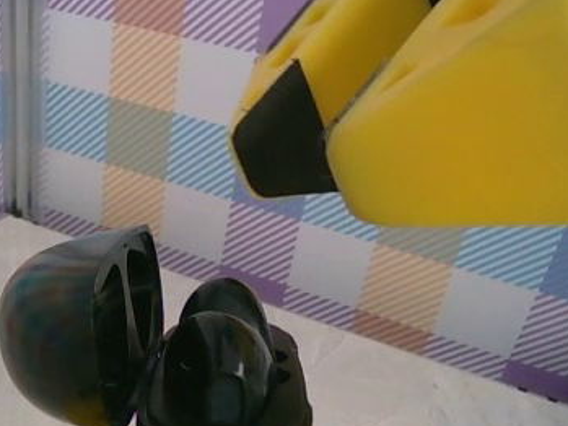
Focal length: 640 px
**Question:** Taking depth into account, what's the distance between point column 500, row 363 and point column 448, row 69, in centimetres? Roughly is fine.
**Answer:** 72 centimetres

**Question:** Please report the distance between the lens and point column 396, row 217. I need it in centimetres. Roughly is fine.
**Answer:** 9 centimetres

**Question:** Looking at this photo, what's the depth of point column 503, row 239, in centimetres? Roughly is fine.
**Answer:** 69 centimetres

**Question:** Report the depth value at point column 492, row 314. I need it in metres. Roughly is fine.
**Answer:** 0.72 metres

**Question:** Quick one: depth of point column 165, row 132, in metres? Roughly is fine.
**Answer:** 0.77 metres

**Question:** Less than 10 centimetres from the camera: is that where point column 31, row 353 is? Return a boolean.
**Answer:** true

